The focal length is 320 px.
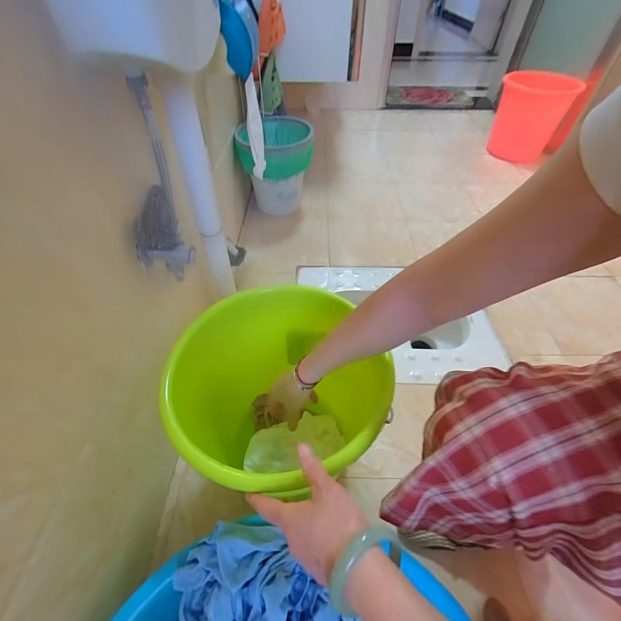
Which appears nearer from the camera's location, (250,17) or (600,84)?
(250,17)

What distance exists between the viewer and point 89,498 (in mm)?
405

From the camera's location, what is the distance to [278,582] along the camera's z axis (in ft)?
1.190

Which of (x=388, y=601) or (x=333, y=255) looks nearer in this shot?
(x=388, y=601)

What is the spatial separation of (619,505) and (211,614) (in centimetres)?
39.8

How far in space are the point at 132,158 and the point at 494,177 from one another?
1441 millimetres

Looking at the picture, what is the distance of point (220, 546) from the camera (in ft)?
1.227

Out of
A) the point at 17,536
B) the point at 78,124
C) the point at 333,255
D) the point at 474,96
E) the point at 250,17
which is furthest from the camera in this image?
the point at 474,96

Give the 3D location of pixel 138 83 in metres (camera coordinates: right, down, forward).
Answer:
(-0.201, -0.267, 0.373)

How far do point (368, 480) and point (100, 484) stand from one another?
44.6 centimetres

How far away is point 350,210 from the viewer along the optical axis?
1281mm

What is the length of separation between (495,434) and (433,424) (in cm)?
6.0

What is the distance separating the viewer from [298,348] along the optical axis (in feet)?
2.147

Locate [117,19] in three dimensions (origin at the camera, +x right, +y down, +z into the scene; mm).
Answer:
(-470, -708, 774)

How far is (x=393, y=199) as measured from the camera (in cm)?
131.0

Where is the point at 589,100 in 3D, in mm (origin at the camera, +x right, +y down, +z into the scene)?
(1184, -890, 1350)

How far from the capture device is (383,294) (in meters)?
0.383

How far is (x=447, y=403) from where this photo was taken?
280 mm

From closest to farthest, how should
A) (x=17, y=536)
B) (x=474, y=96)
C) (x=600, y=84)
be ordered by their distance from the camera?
1. (x=17, y=536)
2. (x=600, y=84)
3. (x=474, y=96)

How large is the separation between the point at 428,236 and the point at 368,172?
51.3 cm

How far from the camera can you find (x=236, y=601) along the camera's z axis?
358mm

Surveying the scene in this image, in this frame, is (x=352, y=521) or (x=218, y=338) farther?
(x=218, y=338)

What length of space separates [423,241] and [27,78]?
100.4 cm
